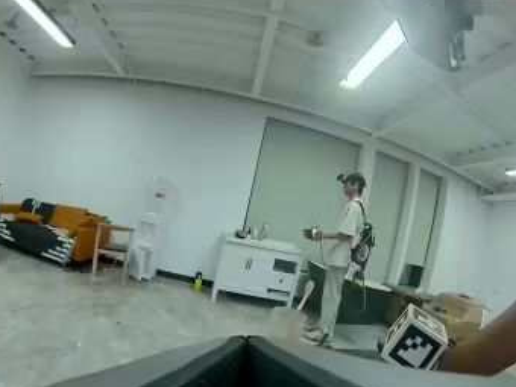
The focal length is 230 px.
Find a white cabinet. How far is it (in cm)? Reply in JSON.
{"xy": [260, 267], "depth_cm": 271.6}
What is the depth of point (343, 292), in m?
2.645
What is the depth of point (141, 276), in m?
2.756
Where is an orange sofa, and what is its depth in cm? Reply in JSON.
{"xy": [55, 229], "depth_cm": 239.8}
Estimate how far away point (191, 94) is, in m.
3.078
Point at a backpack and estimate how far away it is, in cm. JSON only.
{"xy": [366, 237], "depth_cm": 203.6}
